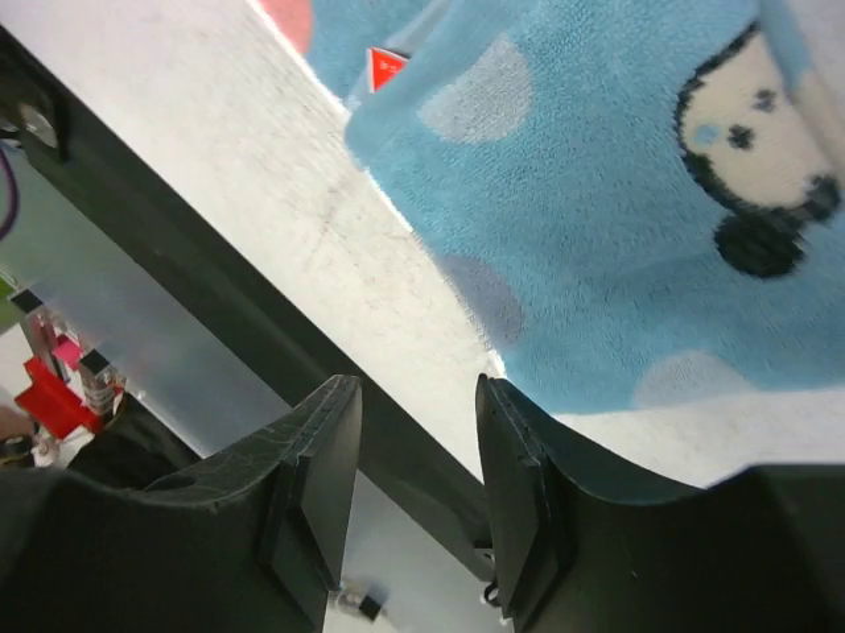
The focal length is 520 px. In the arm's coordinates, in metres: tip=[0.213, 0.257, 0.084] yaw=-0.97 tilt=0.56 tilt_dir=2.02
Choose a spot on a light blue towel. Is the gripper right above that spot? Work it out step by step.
Light blue towel: pixel (622, 199)
Where the gripper would land: (499, 266)
Offset right in the image ≈ 0.034 m
Offset up in the image ≈ 0.042 m
Image right, in the arm's axes = (cos(yaw), sin(yaw)) = (cos(-0.97), sin(-0.97)) = (0.565, -0.825)
Image up, in the arm's axes = (-sin(yaw), cos(yaw)) = (0.825, 0.565)
Move = offset right × image right + offset up × image up = 0.034 × (0.565, -0.825) + 0.042 × (0.825, 0.565) = (0.054, -0.004) m
Goal = tip + move = (0.213, 0.257) + (0.054, -0.004) = (0.267, 0.253) m
Distance to move = √(0.054² + (-0.004)²) = 0.054 m
Lined up (within 0.02 m)? 0.054 ≥ 0.02, so no
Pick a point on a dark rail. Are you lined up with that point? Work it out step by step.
Dark rail: pixel (200, 305)
Where the gripper would land: (499, 266)
Offset right in the image ≈ -0.248 m
Offset up in the image ≈ -0.164 m
Image right, in the arm's axes = (cos(yaw), sin(yaw)) = (cos(-0.97), sin(-0.97)) = (0.565, -0.825)
Image up, in the arm's axes = (-sin(yaw), cos(yaw)) = (0.825, 0.565)
Move = offset right × image right + offset up × image up = -0.248 × (0.565, -0.825) + (-0.164) × (0.825, 0.565) = (-0.275, 0.112) m
Goal = tip + move = (0.213, 0.257) + (-0.275, 0.112) = (-0.062, 0.369) m
Distance to move = √((-0.275)² + 0.112²) = 0.297 m
Lined up (within 0.02 m)? 0.297 ≥ 0.02, so no
